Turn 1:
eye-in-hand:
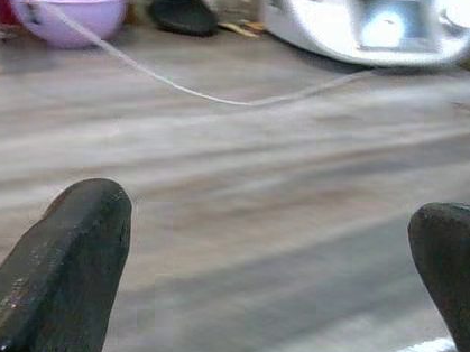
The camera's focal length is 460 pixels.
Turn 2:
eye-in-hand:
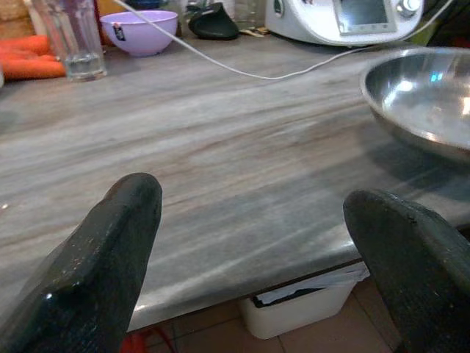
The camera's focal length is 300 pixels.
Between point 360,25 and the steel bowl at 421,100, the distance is 32 cm.
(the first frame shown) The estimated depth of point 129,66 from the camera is 52 cm.
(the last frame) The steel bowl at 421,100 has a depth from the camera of 28 cm.
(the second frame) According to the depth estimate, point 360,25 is 53 cm from the camera.
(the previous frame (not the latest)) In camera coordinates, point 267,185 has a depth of 32 cm.
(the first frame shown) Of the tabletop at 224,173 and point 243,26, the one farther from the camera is point 243,26.
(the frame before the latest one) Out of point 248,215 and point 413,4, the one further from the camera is point 413,4.
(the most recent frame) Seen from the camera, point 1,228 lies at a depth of 20 cm.
